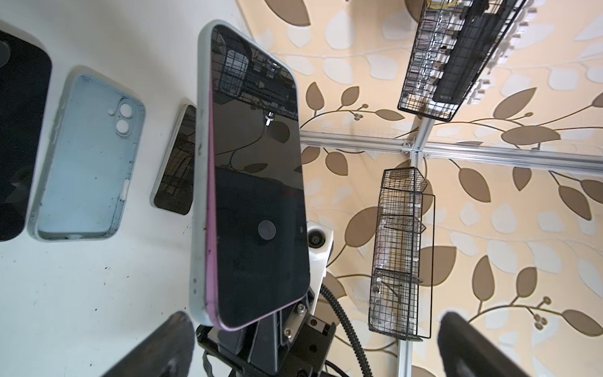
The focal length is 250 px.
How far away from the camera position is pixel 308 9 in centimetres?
48.4

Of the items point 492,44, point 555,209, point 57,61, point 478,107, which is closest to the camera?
point 57,61

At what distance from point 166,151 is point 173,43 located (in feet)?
0.447

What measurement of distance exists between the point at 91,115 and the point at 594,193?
3.619 feet

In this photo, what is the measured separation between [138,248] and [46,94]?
184 millimetres

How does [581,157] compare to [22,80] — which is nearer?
[22,80]

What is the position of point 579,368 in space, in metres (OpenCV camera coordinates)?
(0.635, 0.383, 0.537)

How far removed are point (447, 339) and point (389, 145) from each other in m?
0.774

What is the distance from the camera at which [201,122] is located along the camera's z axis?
0.407ft

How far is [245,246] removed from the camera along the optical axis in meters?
0.126

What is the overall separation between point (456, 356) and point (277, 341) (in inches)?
4.78

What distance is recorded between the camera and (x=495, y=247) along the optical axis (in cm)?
65.7

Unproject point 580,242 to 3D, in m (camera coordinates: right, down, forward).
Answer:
(0.741, 0.133, 0.619)

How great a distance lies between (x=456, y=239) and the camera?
684 mm

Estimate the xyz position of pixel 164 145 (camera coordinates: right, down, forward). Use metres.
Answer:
(-0.186, -0.055, 0.356)

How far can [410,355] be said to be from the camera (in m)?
0.598

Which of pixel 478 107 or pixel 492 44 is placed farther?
pixel 478 107

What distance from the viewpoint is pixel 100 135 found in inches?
10.82

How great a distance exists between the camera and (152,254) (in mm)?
360

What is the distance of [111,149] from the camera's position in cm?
28.6

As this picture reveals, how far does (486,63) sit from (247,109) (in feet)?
1.020

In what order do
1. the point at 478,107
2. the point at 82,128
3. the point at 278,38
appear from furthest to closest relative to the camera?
the point at 478,107 > the point at 278,38 > the point at 82,128
